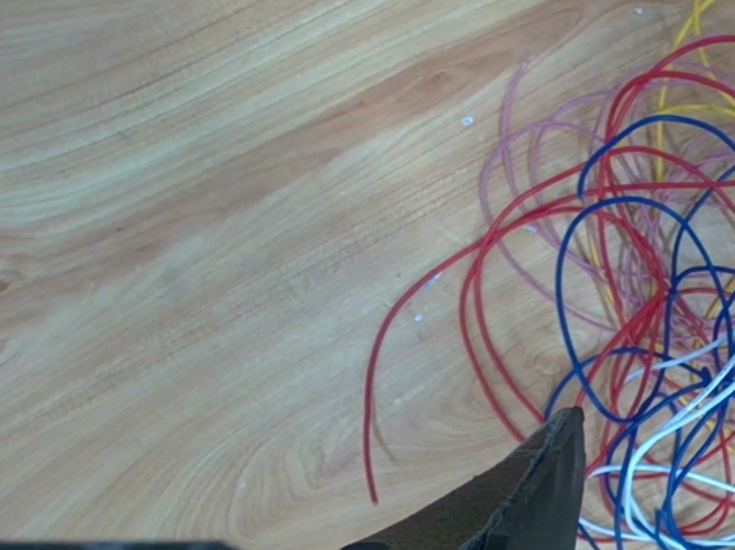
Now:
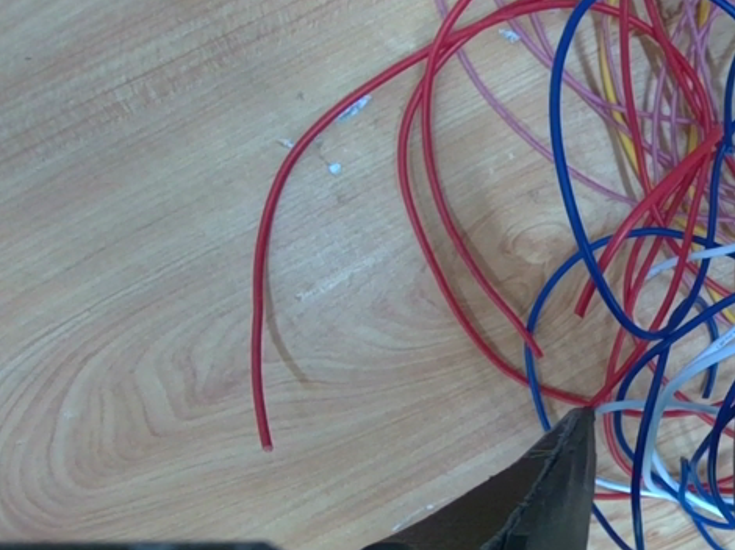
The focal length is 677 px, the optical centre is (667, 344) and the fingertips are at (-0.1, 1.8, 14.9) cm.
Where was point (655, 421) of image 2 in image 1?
[631, 475]
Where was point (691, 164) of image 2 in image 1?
[652, 304]
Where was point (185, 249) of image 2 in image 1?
[322, 374]
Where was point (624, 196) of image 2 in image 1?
[608, 326]
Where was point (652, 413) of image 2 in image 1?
[628, 468]
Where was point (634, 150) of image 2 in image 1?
[613, 296]
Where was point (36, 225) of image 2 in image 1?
[236, 363]
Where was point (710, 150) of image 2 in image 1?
[664, 294]
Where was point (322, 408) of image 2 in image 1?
[405, 478]
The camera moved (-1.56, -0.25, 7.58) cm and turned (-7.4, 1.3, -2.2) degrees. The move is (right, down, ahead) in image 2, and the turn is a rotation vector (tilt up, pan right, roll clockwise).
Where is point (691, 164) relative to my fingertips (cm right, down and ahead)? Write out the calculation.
Same point in image 1: (652, 304)
Lens distortion: small
Corrected for the turn = (652, 304) rotated by (7.4, -1.3, 2.2) degrees = (640, 214)
Parallax in x = 640 - 691 = -51 px
Pixels from centre = 640 - 667 = -27 px
Depth = (focal length * move right - pixels from centre * move ahead) / parallax = (677 * (-1.56) - (-27) * 7.58) / (-51) = (-1056.12 - (-204.66)) / (-51) = -851.46 / (-51) = 16.7 cm
Right of the camera = (x - centre x) * depth / focal length = (691 - 667) * 16.7 / 677 = 0.6 cm
Down from the camera = (y - centre y) * depth / focal length = (164 - 344) * 16.7 / 677 = -4.4 cm
From the fingertips = (right, down, depth) - fingertips = (0.6, -4.4, 16.7) - (-0.1, 1.8, 14.9) = (0.7, -6.2, 1.8) cm
Between the fingers? no
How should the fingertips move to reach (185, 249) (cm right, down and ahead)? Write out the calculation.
Same point in image 1: (322, 374)
Lens distortion: small
Corrected for the turn = (322, 374) rotated by (7.4, -1.3, 2.2) degrees = (302, 272)
Parallax in x = 302 - 185 = 117 px
Pixels from centre = 302 - 667 = -365 px
Depth = (focal length * move right - pixels from centre * move ahead) / parallax = (677 * (-1.56) - (-365) * 7.58) / 117 = (-1056.12 - (-2766.7)) / 117 = 1710.58 / 117 = 14.6 cm
Right of the camera = (x - centre x) * depth / focal length = (185 - 667) * 14.6 / 677 = -10.4 cm
Down from the camera = (y - centre y) * depth / focal length = (249 - 344) * 14.6 / 677 = -2.0 cm
From the fingertips = (right, down, depth) - fingertips = (-10.4, -2.0, 14.6) - (-0.1, 1.8, 14.9) = (-10.3, -3.8, -0.3) cm
Between the fingers? no
